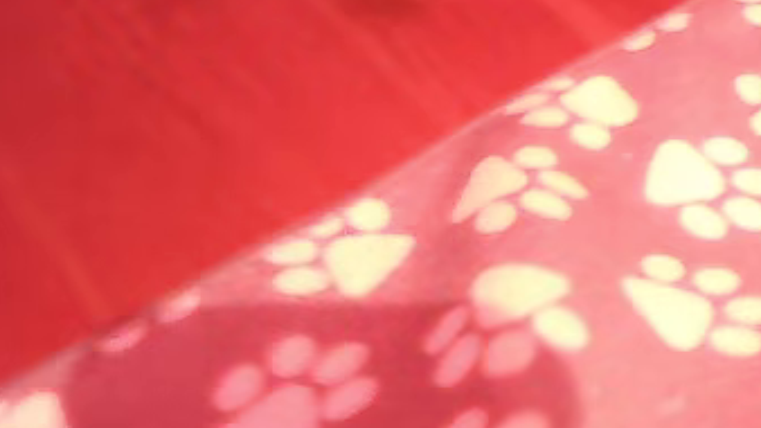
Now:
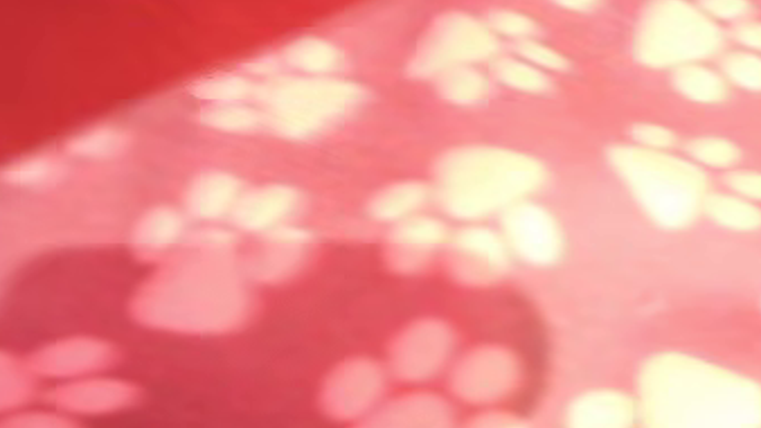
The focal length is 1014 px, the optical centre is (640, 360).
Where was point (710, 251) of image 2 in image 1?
[714, 376]
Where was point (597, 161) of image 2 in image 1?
[612, 293]
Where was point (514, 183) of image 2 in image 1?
[538, 316]
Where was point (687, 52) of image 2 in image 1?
[692, 193]
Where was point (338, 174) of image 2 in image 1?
[382, 311]
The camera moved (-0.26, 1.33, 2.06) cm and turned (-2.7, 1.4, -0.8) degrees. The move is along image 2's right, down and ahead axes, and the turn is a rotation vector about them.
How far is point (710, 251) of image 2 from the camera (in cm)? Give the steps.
Same point in image 1: (714, 376)
Lens distortion: small
Corrected for the turn = (714, 376) rotated by (2.7, -1.4, 0.8) degrees = (689, 329)
Disparity in y = 329 - 251 = 78 px
Pixels from centre = 329 - 360 = -31 px
Depth = (focal length * move down - pixels from centre * move ahead) / disparity = (1014 * 1.33 - (-31) * 2.06) / 78 = (1348.62 - (-63.86)) / 78 = 1412.48 / 78 = 18.1 cm
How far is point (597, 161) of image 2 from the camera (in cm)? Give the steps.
Same point in image 1: (612, 293)
Lens distortion: small
Corrected for the turn = (612, 293) rotated by (2.7, -1.4, 0.8) degrees = (588, 244)
Disparity in y = 244 - 161 = 83 px
Pixels from centre = 244 - 360 = -116 px
Depth = (focal length * move down - pixels from centre * move ahead) / disparity = (1014 * 1.33 - (-116) * 2.06) / 83 = (1348.62 - (-238.96)) / 83 = 1587.58 / 83 = 19.1 cm
